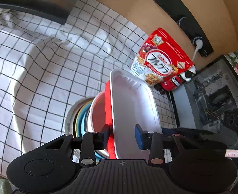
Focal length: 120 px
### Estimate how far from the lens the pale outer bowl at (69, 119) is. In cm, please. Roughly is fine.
24

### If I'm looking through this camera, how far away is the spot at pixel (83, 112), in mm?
238

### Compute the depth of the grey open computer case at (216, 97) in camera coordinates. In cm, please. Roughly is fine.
41

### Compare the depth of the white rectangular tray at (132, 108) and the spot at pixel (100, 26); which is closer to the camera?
white rectangular tray at (132, 108)

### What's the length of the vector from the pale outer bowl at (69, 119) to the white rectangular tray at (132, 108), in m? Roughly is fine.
0.13

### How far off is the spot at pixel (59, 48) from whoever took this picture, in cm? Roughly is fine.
36

